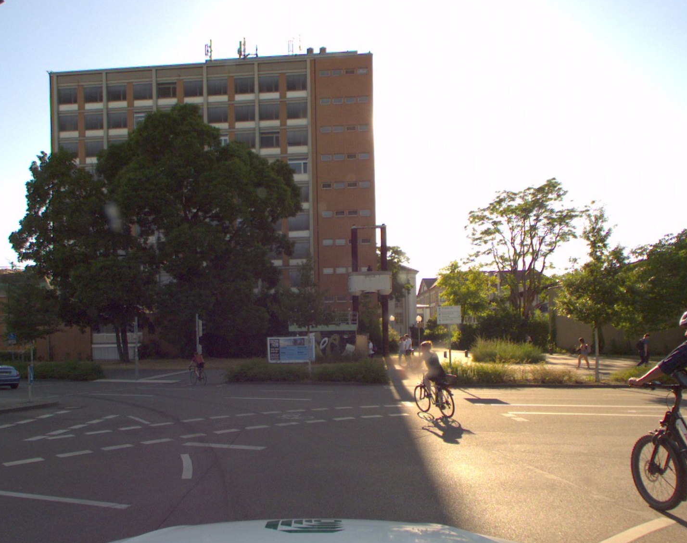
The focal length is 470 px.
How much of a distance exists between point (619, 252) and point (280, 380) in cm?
1488

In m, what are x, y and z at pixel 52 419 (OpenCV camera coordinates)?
(-7.14, 3.51, 10.36)

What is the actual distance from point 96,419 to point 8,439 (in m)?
2.52

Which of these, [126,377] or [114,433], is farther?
[126,377]

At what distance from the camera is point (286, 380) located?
2186 cm

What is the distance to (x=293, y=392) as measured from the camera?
16848mm

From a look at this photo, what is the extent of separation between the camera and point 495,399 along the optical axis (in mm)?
14166

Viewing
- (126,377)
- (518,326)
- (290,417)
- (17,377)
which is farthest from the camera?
(518,326)

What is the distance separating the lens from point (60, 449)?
680 cm

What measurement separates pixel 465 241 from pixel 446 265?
6273 millimetres

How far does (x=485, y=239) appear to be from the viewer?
5327 centimetres

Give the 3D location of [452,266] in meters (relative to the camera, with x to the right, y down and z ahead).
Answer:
(13.10, -0.28, 60.08)

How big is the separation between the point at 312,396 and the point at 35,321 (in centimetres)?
2184

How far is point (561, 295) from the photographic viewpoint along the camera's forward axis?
65.5ft

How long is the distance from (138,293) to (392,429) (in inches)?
1033

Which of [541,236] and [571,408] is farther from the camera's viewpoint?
[541,236]

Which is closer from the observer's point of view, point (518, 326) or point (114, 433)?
point (114, 433)

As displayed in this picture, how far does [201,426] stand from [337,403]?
487 centimetres

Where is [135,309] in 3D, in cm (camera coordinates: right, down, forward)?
(-1486, 265, 3176)

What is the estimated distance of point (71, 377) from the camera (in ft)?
81.2

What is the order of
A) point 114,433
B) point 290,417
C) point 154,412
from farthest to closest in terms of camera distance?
point 154,412, point 290,417, point 114,433

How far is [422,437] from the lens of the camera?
7883mm

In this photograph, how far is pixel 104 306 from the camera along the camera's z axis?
28978mm
